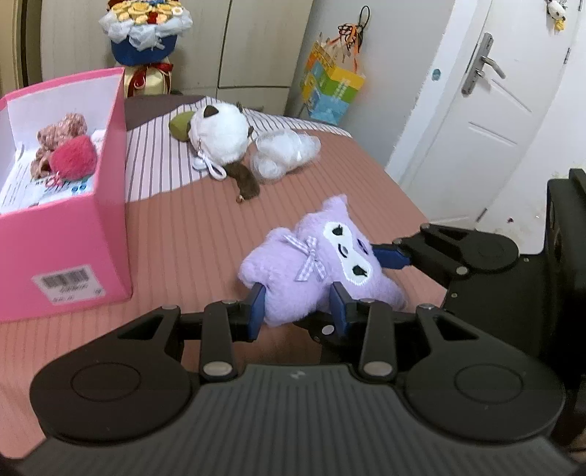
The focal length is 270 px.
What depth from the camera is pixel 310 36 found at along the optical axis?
3.167 feet

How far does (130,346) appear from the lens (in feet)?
0.199

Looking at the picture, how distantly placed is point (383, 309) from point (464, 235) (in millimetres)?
125

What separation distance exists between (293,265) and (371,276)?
5.9cm

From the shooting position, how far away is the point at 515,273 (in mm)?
124

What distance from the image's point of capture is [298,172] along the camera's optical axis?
0.370m

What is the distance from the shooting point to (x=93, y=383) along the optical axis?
43 millimetres

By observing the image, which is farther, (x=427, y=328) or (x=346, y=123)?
(x=346, y=123)

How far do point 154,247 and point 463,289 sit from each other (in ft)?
0.811

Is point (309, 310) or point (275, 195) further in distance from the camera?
point (275, 195)

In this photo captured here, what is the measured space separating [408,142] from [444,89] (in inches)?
7.68

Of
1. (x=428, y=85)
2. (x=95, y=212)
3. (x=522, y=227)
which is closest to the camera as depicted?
(x=95, y=212)

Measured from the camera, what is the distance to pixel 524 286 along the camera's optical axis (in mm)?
113

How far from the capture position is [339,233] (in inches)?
7.42

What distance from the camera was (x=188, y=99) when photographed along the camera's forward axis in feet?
1.590

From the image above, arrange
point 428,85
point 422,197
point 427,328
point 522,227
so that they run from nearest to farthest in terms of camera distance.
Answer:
point 427,328
point 428,85
point 422,197
point 522,227

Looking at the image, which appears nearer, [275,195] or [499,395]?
[499,395]

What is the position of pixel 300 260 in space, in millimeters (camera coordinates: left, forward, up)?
(-3, 158, -20)

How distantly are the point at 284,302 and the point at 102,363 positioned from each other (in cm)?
10.2

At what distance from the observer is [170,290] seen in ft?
0.667

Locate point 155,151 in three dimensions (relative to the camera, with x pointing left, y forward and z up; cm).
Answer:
(19.3, 32.9, 10.3)

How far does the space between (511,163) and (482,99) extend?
61.0 cm

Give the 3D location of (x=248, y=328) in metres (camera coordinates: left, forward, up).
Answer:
(0.019, 0.102, -0.040)
